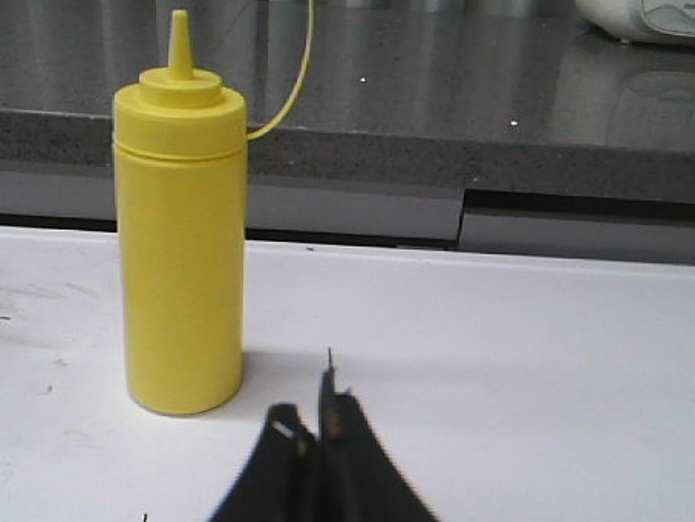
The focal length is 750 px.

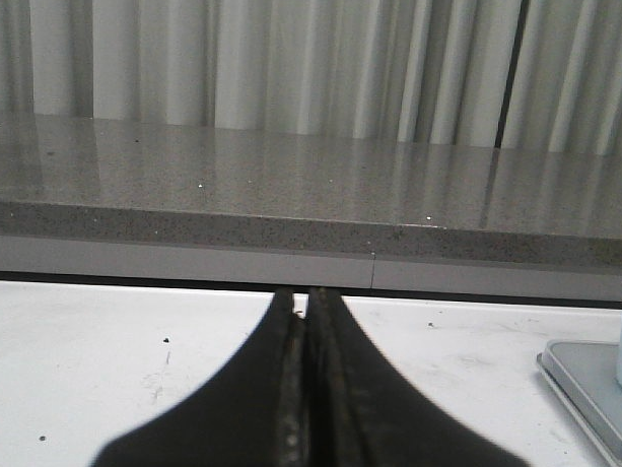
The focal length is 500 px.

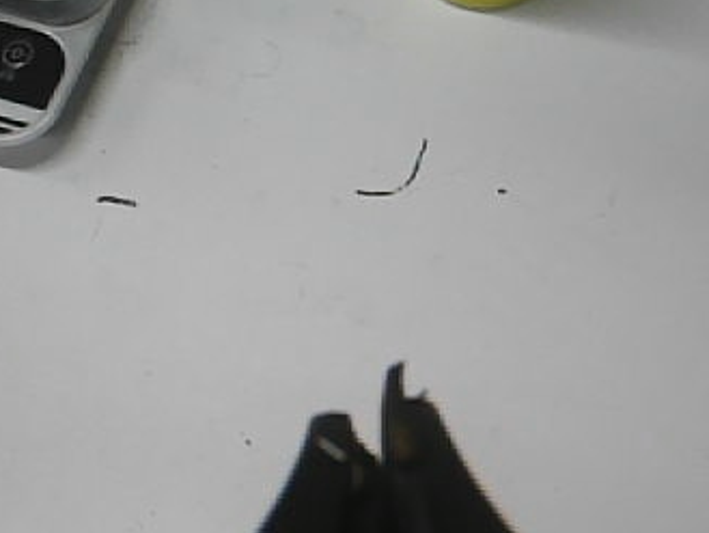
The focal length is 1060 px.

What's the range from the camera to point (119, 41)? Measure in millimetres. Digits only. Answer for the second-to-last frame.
1075
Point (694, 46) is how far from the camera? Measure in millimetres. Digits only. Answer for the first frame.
948
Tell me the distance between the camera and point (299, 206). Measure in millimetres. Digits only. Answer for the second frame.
620
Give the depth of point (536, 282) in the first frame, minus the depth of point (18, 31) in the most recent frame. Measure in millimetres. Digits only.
163
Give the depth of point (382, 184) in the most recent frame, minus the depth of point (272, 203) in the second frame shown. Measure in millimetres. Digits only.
-216
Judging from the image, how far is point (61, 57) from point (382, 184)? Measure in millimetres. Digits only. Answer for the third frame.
133
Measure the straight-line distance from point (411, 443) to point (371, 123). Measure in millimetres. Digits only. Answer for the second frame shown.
1152
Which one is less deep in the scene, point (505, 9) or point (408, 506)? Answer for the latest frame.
point (408, 506)
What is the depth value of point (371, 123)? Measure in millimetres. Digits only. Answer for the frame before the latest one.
1171
